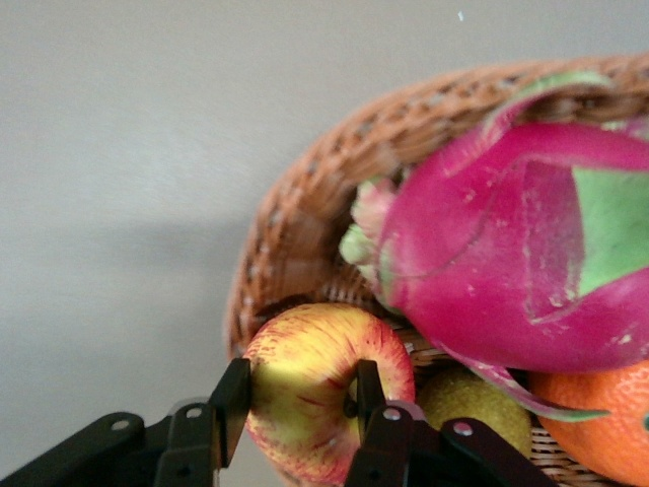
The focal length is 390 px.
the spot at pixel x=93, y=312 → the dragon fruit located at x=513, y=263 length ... 28 centimetres
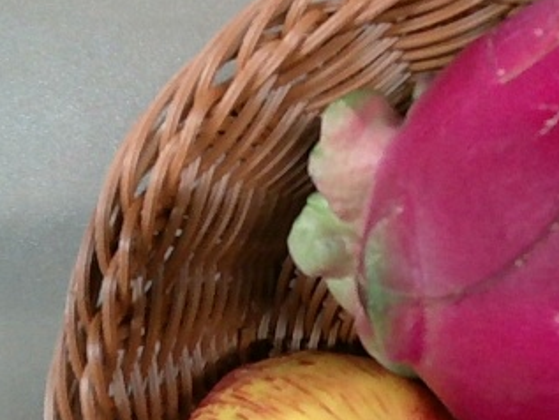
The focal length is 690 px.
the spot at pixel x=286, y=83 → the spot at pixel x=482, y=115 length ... 6 centimetres
